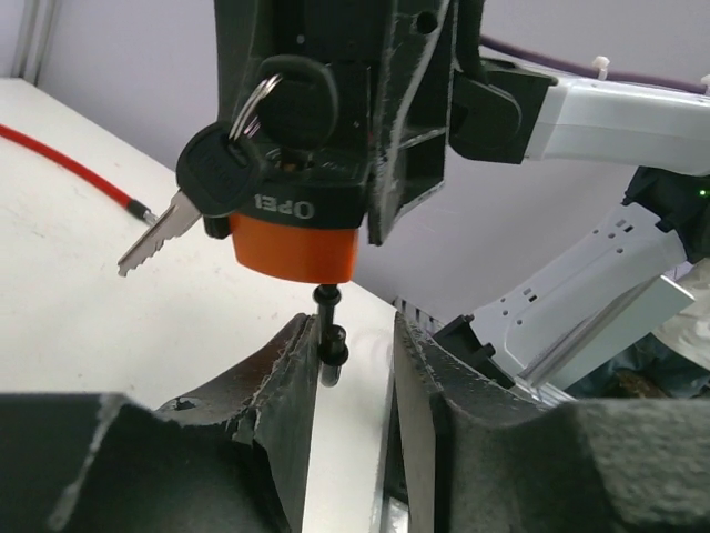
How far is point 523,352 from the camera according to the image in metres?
0.422

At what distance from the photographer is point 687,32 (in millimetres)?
569

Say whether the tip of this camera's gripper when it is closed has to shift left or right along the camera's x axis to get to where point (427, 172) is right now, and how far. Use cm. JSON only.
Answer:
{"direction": "right", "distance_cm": 3.1}

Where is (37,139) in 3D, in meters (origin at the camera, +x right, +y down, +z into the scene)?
(-0.417, -0.172, 0.563)

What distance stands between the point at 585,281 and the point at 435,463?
39.2 centimetres

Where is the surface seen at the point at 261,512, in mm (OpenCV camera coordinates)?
(-16, 40, 72)

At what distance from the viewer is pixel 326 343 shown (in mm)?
159

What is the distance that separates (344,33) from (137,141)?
67.0 centimetres

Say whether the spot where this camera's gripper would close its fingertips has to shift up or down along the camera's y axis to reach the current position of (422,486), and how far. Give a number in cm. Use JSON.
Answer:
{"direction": "down", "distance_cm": 2.0}

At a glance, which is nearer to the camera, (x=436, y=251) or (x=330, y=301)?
(x=330, y=301)

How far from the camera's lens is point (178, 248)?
54.3 centimetres

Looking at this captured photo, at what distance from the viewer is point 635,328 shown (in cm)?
75.3

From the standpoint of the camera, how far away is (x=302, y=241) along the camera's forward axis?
0.429 feet

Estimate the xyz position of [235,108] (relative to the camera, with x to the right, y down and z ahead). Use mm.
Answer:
(-40, -55, 146)

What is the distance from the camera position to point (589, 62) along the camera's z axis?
59.7 centimetres

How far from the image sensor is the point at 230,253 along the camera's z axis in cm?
59.8

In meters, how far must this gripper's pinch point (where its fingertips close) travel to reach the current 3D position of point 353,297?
0.540

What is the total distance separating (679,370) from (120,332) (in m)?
1.767

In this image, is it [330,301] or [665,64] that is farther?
[665,64]

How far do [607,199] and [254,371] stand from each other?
0.712m

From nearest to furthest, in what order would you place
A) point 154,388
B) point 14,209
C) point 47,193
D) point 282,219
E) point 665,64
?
point 282,219, point 154,388, point 14,209, point 47,193, point 665,64

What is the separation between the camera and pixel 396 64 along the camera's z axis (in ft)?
0.475

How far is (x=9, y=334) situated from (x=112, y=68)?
0.527 m

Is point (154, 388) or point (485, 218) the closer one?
point (154, 388)

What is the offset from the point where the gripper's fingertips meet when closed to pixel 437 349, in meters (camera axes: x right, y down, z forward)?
(0.020, 0.002, -0.040)

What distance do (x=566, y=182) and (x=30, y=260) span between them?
0.691 m

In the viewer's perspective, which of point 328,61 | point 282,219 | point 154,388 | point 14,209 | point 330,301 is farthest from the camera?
point 14,209
